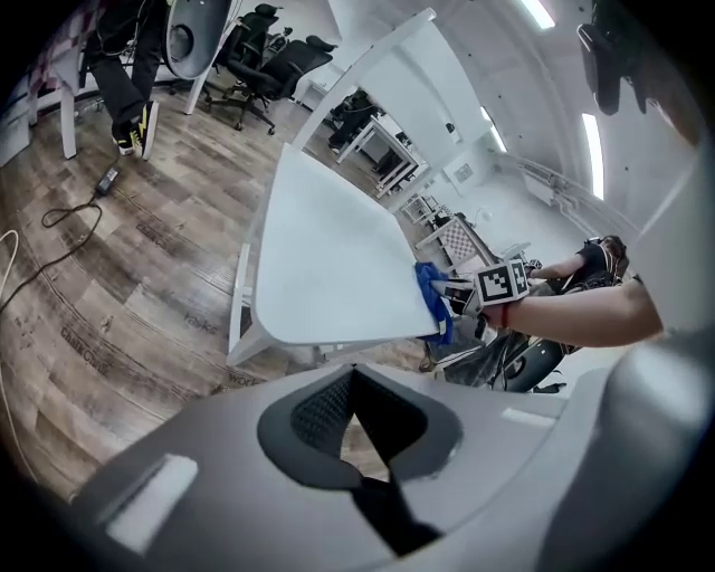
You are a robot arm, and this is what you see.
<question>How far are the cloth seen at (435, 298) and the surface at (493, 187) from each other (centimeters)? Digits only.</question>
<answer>572</answer>
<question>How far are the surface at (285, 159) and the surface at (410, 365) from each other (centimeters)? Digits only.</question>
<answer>119</answer>
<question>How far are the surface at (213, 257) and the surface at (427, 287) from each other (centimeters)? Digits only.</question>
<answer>67</answer>
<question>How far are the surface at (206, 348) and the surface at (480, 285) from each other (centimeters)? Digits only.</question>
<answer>66</answer>
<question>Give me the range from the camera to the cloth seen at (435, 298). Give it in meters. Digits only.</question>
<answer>0.36</answer>
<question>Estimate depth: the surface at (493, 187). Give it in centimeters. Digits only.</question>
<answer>361</answer>
